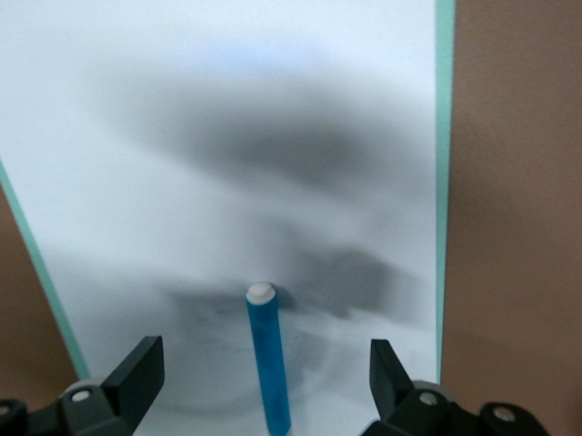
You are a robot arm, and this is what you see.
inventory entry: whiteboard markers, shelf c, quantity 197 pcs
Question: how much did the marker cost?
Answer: i can't tell what it cost from a photo.

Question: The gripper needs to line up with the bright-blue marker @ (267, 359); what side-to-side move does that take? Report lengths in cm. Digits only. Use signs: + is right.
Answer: -0.3

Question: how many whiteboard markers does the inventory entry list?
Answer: it lists 197 pcs.

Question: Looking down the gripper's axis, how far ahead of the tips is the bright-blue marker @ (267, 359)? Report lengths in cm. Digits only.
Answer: 2.6

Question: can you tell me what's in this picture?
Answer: a blue marker-like stick with a whitish end sits between two black gripper fingers, over a white surface edged with green strips on a brown background.

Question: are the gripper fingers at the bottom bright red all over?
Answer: no, the gripper fingers are black.

